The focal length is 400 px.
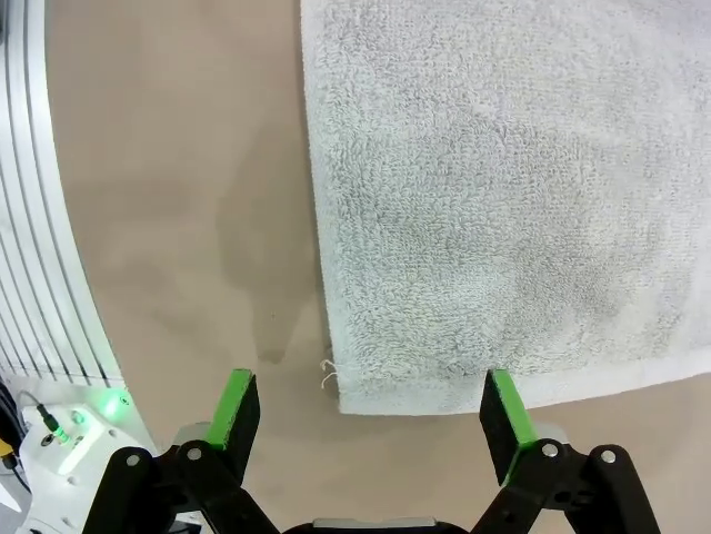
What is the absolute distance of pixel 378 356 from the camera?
0.496 ft

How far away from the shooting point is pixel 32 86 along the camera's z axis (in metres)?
0.234

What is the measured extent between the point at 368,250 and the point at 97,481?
384 mm

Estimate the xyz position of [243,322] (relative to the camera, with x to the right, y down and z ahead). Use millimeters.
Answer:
(-43, 17, 148)

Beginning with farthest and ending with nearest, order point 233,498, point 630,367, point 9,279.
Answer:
point 9,279, point 630,367, point 233,498

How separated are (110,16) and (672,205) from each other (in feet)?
0.715

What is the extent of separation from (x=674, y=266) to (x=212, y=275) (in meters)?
0.183

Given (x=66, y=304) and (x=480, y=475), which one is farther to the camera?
(x=66, y=304)

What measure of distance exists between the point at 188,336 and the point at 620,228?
172 mm

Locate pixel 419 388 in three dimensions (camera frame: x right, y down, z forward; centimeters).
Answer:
(2.5, 4.5, 15.7)

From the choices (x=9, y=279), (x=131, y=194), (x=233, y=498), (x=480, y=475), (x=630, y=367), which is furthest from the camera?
(x=9, y=279)

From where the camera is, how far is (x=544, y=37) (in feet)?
0.331

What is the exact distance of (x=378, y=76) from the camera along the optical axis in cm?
11.1

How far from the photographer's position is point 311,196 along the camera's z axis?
0.417 ft

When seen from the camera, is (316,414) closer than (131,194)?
No

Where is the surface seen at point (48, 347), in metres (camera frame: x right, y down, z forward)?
(-0.339, 0.079, 0.345)

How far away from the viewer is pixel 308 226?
13.1 centimetres

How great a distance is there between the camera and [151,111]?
117mm

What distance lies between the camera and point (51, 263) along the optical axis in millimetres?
302

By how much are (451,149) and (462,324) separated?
0.063 metres

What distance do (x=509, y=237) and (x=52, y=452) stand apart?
0.469 m

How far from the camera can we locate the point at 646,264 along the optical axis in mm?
129
